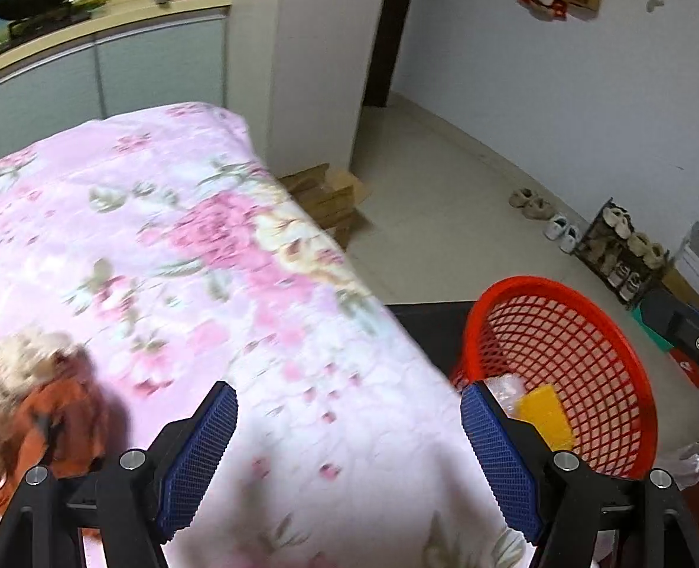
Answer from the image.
the surface at x=620, y=268 distance from the surface at x=76, y=221 ... 180.8cm.
basket position in the image ... x=571, y=328
